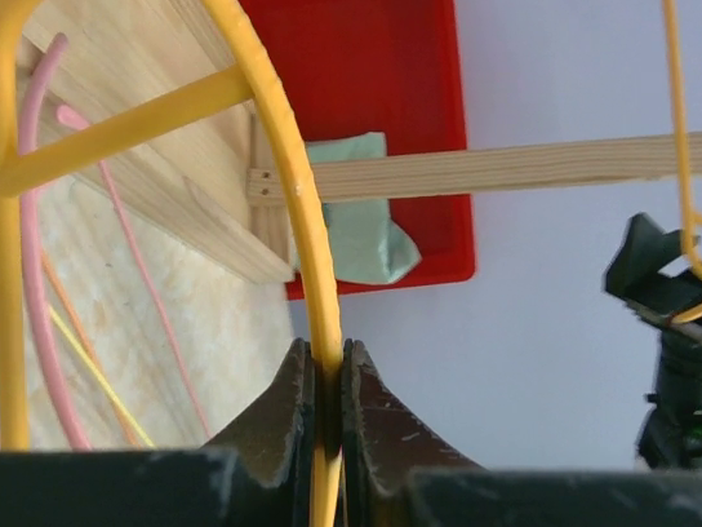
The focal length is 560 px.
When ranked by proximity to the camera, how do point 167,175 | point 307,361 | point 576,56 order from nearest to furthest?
point 307,361, point 167,175, point 576,56

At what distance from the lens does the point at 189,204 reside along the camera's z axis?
0.43 metres

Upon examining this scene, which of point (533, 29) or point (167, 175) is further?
point (533, 29)

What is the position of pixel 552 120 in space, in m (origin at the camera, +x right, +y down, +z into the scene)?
(0.280, -0.198, 0.788)

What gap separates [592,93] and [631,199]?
0.16 m

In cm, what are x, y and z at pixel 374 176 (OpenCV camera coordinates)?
(2.7, -10.1, 65.5)

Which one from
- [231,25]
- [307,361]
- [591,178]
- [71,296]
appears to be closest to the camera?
[231,25]

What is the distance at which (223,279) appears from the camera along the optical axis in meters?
0.59

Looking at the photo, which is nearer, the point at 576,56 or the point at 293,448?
the point at 293,448

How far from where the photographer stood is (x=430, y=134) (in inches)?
30.56

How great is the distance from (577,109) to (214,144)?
1.636 ft

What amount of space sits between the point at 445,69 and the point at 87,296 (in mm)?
552

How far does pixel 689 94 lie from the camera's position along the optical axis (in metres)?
0.76

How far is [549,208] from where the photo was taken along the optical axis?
82.0 cm

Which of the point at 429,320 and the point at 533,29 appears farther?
the point at 429,320

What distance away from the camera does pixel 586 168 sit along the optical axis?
1.981ft

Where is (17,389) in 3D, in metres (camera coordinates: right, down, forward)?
(-0.085, 0.032, 0.136)

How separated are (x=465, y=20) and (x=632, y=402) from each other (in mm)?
615

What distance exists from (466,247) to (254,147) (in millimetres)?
322

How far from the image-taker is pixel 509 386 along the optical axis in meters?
0.89

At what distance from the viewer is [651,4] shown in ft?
2.42

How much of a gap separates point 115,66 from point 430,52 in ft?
1.50

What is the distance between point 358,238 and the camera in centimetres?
79.1
